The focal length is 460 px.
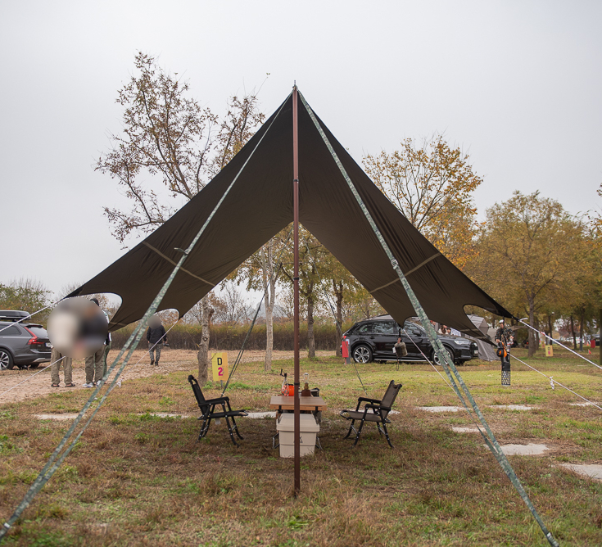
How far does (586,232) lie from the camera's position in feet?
89.1

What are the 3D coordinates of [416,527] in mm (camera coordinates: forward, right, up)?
(3158, 785, -1728)

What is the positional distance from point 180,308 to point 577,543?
532 cm

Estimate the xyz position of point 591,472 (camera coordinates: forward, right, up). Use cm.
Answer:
(448, 281, -192)

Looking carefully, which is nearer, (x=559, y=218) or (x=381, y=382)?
(x=381, y=382)

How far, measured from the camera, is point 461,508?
3469mm

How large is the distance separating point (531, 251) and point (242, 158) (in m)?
20.4

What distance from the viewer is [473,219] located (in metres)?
24.1

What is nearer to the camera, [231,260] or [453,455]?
[453,455]

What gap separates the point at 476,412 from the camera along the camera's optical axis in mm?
3197

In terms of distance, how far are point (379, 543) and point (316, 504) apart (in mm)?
717

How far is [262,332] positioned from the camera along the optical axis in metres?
27.5

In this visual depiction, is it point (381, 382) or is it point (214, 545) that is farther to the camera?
point (381, 382)

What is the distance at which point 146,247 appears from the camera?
4.84 m

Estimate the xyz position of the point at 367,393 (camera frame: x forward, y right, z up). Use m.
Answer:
(9.45, 1.35, -2.44)

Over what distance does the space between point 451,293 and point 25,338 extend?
1181 centimetres

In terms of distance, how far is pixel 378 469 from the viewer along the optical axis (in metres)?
4.59

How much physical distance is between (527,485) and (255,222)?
3.98m

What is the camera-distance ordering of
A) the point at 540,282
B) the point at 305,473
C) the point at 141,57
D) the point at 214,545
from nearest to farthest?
the point at 214,545 < the point at 305,473 < the point at 141,57 < the point at 540,282

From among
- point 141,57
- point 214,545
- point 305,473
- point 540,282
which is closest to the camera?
point 214,545

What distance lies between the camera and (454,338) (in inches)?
677

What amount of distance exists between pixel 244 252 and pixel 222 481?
2.98m

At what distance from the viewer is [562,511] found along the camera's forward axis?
3.43 meters
